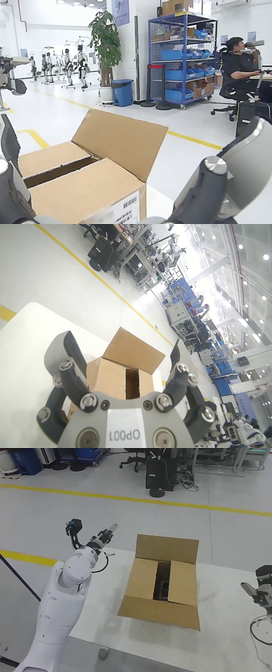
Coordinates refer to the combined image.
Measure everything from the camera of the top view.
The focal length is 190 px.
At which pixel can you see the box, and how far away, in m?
[86,181], 0.380 m

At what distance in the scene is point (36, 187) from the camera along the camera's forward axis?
0.36m

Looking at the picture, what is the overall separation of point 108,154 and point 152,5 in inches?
116.84

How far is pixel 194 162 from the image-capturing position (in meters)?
1.98

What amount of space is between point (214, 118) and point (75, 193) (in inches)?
120.27

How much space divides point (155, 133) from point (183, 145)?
1.95 metres

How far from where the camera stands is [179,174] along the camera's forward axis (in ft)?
5.92

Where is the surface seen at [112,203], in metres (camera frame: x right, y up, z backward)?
(-0.040, -0.154, -0.336)

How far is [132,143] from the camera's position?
45.2 cm

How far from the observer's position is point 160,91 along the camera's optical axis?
355.5 centimetres

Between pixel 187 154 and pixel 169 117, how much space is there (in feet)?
3.61

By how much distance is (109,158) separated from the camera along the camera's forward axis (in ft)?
1.52

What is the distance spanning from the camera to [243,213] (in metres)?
1.40

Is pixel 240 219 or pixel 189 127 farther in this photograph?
pixel 189 127

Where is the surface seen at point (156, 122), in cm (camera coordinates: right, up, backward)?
(27.9, -19.4, -296.3)

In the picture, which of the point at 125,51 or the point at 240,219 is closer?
the point at 240,219

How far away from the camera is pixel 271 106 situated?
227.8 centimetres

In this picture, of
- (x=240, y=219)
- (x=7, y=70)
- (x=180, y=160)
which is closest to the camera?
(x=7, y=70)
